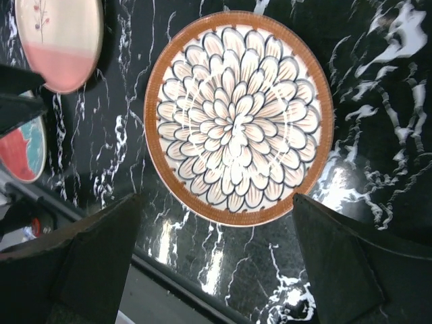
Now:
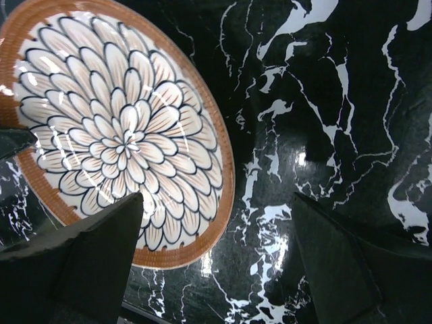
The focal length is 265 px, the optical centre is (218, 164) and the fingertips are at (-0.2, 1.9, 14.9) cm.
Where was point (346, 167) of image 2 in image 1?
[410, 161]
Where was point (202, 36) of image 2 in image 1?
[318, 54]
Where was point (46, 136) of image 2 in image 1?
[170, 109]
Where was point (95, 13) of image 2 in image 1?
[254, 27]
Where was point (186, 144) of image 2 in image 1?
[286, 129]
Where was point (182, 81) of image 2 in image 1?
[302, 79]
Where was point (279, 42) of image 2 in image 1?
[375, 65]
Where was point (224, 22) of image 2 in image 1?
[338, 47]
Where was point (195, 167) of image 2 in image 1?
[288, 147]
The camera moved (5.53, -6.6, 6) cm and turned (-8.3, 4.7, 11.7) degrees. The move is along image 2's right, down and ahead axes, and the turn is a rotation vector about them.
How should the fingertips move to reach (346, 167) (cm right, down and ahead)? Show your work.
Match in image 1: (410, 161)
Lens distortion: small
Without the rotation = (410, 161) rotated by (8.3, -4.7, -11.7) degrees = (374, 88)
Disparity in y = 88 - 167 = -79 px
Pixels from centre = 88 - 164 = -76 px
Depth = (focal length * move down - pixels from centre * move ahead) / disparity = (265 * (-6.6) - (-76) * 6) / (-79) = (-1749 - (-456)) / (-79) = -1293 / (-79) = 16.4 cm
Right of the camera = (x - centre x) * depth / focal length = (346 - 218) * 16.4 / 265 = 7.9 cm
Down from the camera = (y - centre y) * depth / focal length = (167 - 164) * 16.4 / 265 = 0.2 cm
From the fingertips = (right, down, depth) - fingertips = (7.9, 0.2, 16.4) - (-0.2, 1.9, 14.9) = (8.1, -1.7, 1.5) cm
Between the fingers? no
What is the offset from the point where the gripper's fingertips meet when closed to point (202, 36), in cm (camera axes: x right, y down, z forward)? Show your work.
Match in image 1: (318, 54)
Lens distortion: small
Without the rotation = (318, 54) rotated by (8.3, -4.7, -11.7) degrees = (271, -8)
Disparity in x = 271 - 202 = 69 px
Pixels from centre = 271 - 218 = 53 px
Depth = (focal length * move right - pixels from centre * move ahead) / disparity = (265 * 5.53 - 53 * 6) / 69 = (1465.45 - 318) / 69 = 1147.45 / 69 = 16.6 cm
Right of the camera = (x - centre x) * depth / focal length = (202 - 218) * 16.6 / 265 = -1.0 cm
Down from the camera = (y - centre y) * depth / focal length = (36 - 164) * 16.6 / 265 = -8.0 cm
From the fingertips = (right, down, depth) - fingertips = (-1.0, -8.0, 16.6) - (-0.2, 1.9, 14.9) = (-0.8, -9.9, 1.7) cm
Between the fingers? no
